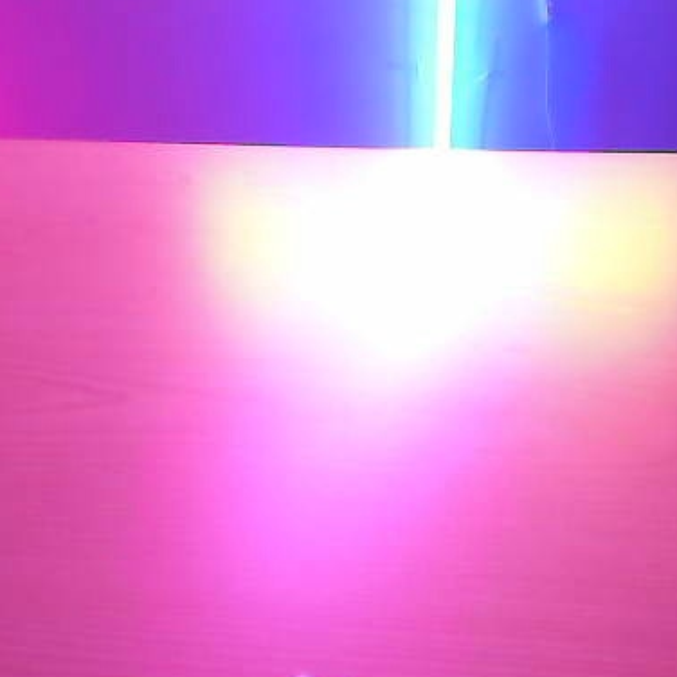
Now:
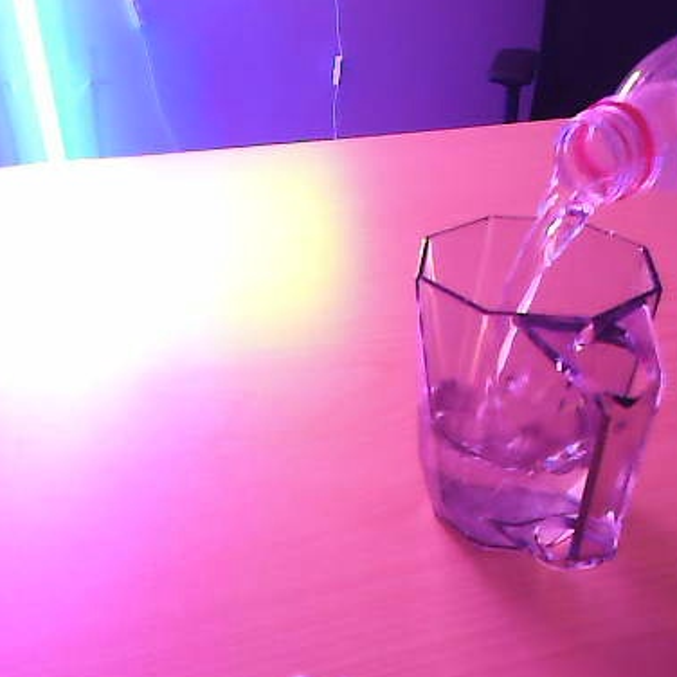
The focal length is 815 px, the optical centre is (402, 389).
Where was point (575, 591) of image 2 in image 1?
out of view
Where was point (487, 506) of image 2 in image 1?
out of view
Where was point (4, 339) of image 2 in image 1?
[456, 311]
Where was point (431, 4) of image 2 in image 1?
out of view
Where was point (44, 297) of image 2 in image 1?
[489, 278]
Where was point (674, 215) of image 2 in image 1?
out of view
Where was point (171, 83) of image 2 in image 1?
[563, 81]
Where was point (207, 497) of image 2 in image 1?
[664, 514]
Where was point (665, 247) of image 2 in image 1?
out of view
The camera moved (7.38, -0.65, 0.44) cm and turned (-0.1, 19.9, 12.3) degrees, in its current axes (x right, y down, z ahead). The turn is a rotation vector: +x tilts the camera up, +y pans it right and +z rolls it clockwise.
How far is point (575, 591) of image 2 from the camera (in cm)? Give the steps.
Same point in image 1: out of view, so can't triangulate
Depth by eye ~ 28.7 cm
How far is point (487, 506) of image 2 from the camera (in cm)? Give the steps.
Same point in image 1: out of view, so can't triangulate
Depth by eye ~ 28.7 cm
